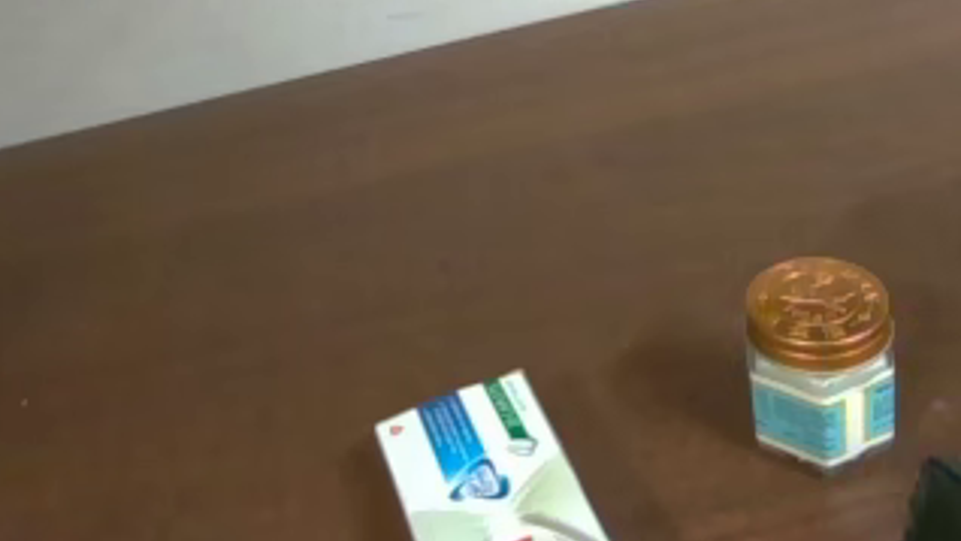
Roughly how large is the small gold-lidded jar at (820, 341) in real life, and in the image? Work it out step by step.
Actual span ~ 6.1 cm
Opposite edges: (820, 258), (820, 466)
Span in the image = 466 - 258 = 208 px
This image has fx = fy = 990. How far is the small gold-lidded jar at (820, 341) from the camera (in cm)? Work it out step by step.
Depth = focal length * actual span / span in the image = 990 * 6.1 / 208 = 29.0 cm
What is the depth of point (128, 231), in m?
0.525
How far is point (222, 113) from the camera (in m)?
0.631
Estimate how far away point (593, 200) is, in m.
0.444
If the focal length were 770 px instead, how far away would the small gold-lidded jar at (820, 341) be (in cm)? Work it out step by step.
Depth = focal length * actual span / span in the image = 770 * 6.1 / 208 = 22.6 cm
